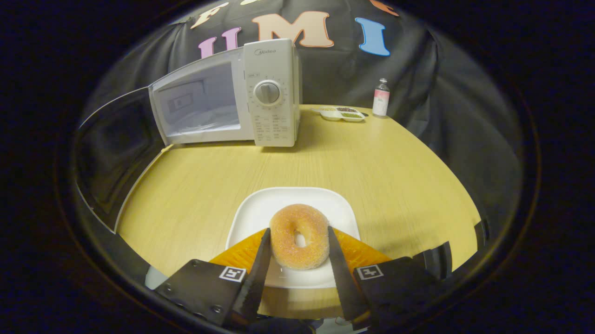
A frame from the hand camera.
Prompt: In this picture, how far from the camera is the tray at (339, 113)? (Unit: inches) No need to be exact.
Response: Its depth is about 19 inches.

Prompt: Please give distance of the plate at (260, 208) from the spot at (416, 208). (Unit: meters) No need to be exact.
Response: Around 0.23 meters.

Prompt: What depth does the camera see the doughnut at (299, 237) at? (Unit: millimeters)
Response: Depth: 141 millimeters.

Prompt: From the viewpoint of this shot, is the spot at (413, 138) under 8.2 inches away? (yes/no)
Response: no

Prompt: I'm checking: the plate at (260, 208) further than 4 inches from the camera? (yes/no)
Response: yes

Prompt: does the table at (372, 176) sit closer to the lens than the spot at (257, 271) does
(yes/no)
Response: no

